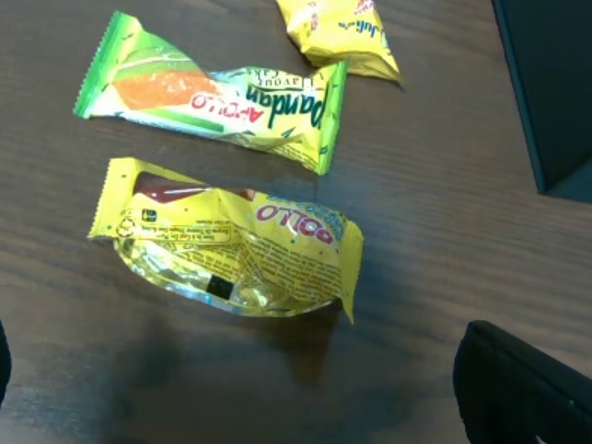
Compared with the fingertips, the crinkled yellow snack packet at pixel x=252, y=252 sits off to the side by 0.4 inches right.
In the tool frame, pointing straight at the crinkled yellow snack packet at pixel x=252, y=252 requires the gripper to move down.
